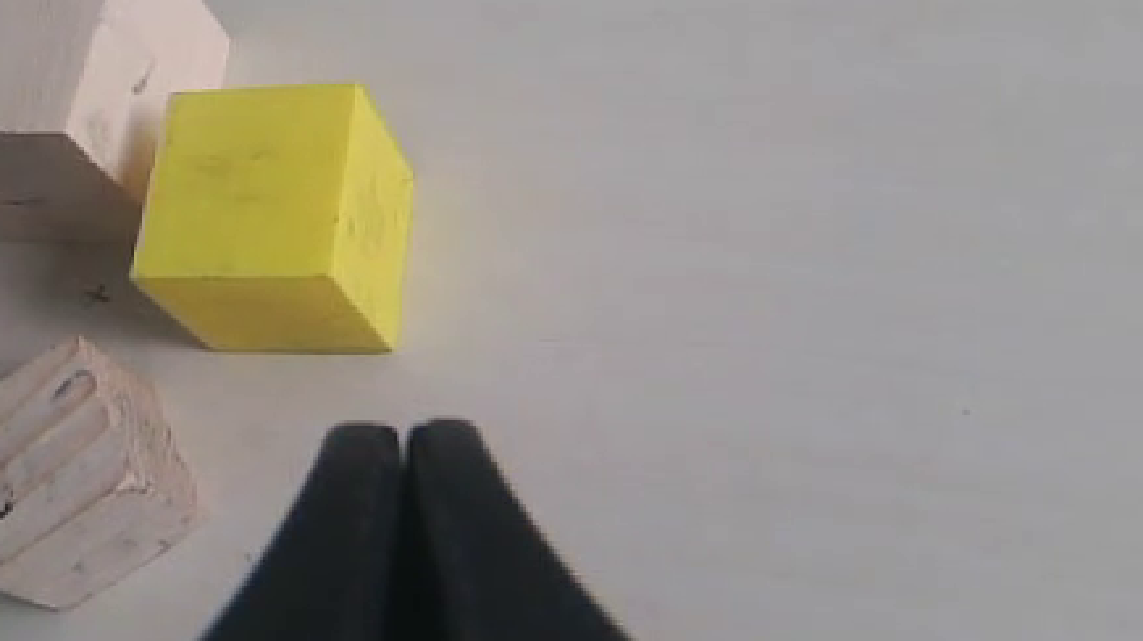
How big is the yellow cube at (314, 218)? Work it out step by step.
Real size ≈ 8.0 cm
Edges: (145, 218), (408, 218)
Size in pixels = 408 − 145 = 263 px
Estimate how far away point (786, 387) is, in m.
0.34
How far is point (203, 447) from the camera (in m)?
0.39
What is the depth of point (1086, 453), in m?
0.32
